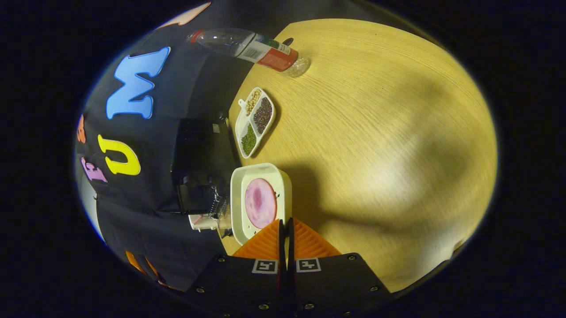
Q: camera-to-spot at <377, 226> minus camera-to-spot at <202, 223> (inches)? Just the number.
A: -16.7
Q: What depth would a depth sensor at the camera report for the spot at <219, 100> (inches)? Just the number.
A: 16.2
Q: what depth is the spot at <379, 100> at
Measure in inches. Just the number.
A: 4.0
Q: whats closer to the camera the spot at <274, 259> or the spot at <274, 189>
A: spot at <274, 259>
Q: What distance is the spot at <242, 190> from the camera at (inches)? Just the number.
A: 9.0
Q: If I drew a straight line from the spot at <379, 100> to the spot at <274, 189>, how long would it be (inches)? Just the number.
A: 6.4
